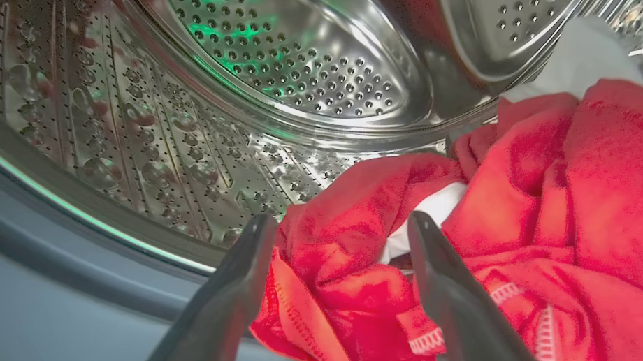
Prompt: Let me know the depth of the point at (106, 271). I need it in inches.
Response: 6.5 in

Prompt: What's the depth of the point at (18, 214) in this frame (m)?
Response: 0.158 m

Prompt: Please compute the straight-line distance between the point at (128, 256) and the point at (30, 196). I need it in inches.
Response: 2.1 in

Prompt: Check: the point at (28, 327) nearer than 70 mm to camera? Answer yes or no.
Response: No

